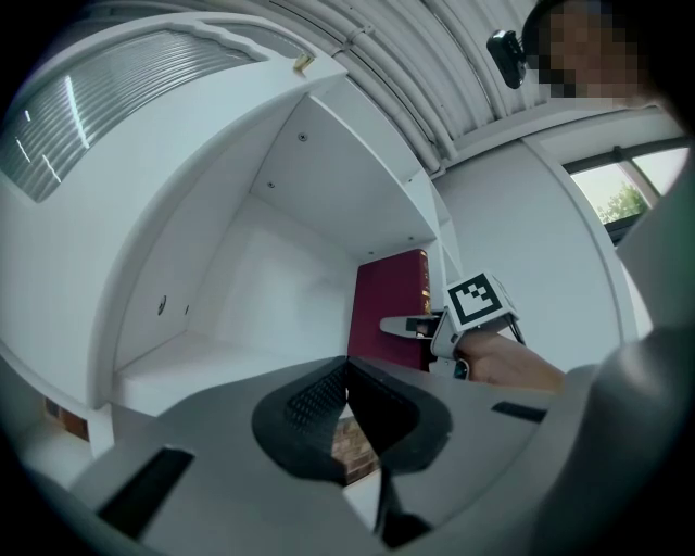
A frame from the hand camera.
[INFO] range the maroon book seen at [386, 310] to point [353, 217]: 21.1 cm
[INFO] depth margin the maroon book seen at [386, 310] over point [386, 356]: 4.2 cm
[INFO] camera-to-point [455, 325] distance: 16.3 cm
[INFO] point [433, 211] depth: 41.8 cm
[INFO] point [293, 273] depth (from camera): 35.3 cm
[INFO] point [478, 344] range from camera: 15.2 cm
